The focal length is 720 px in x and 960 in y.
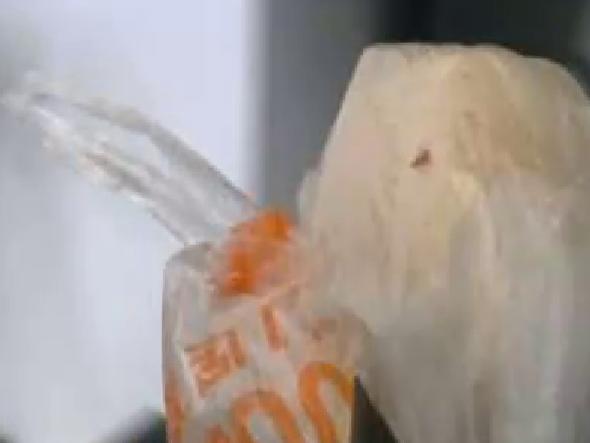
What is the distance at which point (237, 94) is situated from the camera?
0.709m

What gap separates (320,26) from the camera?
2.628 feet

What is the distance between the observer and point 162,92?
2.454 ft

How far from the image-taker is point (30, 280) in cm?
86.8

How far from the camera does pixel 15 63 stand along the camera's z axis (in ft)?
2.722

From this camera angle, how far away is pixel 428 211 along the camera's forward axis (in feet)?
0.373

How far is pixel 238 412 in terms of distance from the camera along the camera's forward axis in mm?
144
